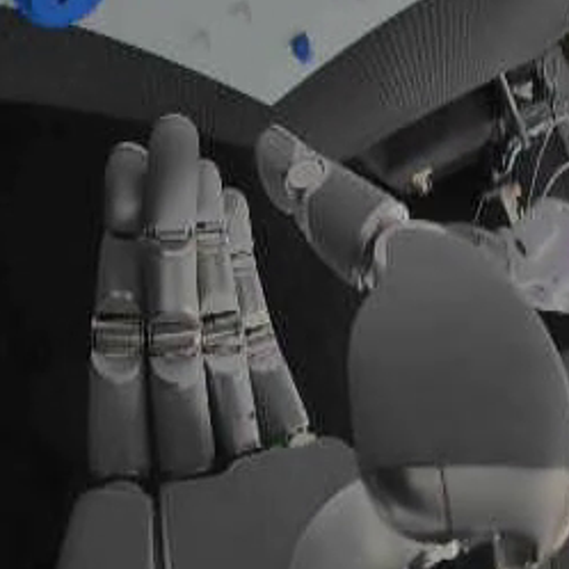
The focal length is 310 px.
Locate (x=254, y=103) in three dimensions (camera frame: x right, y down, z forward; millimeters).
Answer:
(-43, -194, 389)

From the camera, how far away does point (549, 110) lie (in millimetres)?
861

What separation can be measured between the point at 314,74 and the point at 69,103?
11.46 inches

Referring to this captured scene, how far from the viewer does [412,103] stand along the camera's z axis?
0.570 metres

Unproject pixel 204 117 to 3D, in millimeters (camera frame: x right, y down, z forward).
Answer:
(-107, -172, 373)

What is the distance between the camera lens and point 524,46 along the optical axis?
1.373ft

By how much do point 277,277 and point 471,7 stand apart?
923 millimetres

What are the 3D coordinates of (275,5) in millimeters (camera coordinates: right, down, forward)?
(-12, -199, 233)

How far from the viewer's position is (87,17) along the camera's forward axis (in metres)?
0.167

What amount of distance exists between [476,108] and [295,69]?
4.268 feet

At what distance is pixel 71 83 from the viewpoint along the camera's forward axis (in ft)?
0.720

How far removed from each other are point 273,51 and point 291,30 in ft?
0.099

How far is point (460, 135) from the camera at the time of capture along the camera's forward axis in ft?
4.051

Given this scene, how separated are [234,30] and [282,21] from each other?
4.8 cm

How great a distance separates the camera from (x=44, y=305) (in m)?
0.479

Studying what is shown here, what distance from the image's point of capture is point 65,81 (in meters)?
0.212

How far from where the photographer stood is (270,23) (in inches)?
9.95
